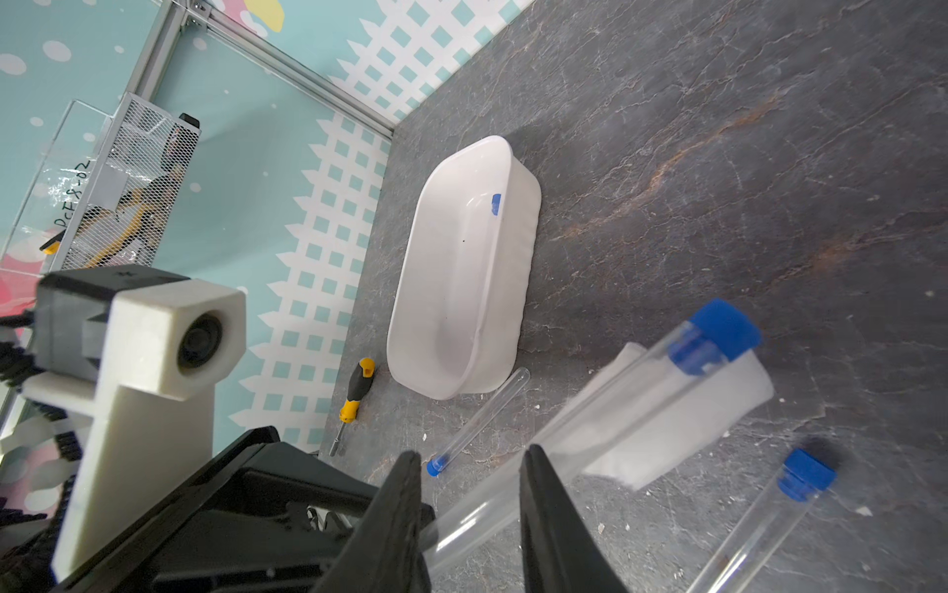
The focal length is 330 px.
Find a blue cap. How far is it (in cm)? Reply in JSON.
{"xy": [808, 476], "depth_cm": 15.8}
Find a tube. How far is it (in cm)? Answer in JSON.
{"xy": [518, 379], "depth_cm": 31.0}
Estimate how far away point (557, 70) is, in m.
0.384
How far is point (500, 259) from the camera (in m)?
0.295
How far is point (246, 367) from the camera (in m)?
0.649
